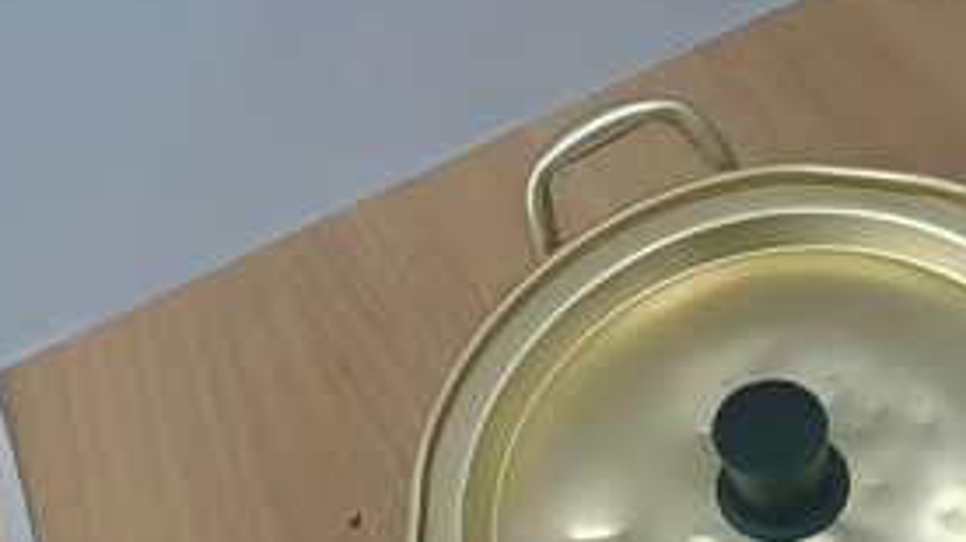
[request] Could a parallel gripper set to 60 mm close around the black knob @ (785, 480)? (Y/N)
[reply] Y
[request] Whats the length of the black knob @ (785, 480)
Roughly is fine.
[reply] around 33 mm
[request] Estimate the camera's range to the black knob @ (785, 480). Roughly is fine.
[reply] Its depth is about 268 mm.
